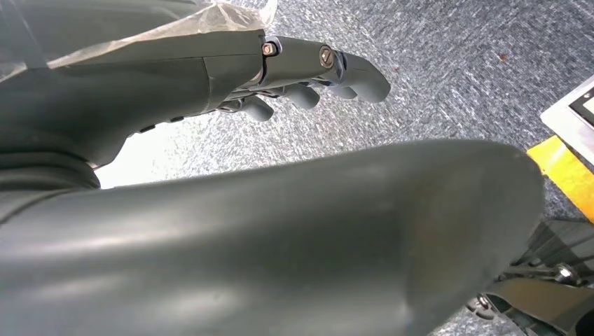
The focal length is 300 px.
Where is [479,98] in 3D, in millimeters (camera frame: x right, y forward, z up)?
(302, 499, 120)

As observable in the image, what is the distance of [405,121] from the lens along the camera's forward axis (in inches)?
22.83

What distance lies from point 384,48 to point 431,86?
0.414ft

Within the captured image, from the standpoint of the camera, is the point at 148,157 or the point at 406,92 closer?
the point at 406,92

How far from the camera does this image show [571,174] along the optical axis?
1.413 feet

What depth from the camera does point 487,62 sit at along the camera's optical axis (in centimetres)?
48.9

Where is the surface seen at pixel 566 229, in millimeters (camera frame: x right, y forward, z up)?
(382, 425, -85)

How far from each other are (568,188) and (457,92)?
21.5 cm

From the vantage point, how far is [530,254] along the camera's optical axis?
44.7 centimetres

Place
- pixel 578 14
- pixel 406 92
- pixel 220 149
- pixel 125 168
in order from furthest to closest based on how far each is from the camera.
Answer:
pixel 125 168
pixel 220 149
pixel 406 92
pixel 578 14

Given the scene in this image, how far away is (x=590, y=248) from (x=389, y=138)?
0.337 m

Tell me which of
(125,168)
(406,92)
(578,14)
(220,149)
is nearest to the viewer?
(578,14)

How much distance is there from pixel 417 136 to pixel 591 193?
25.6 centimetres

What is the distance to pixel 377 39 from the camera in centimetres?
61.1

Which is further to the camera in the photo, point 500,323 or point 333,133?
point 333,133

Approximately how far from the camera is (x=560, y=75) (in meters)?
0.432

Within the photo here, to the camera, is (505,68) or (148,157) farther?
(148,157)

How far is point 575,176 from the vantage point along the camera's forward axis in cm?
42.8

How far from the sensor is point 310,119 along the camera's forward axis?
0.727 m

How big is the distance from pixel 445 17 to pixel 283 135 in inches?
16.98

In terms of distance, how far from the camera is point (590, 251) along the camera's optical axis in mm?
412

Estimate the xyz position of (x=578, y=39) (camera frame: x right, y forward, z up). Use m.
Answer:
(0.392, 0.419, 0.182)

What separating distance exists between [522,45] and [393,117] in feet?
0.738
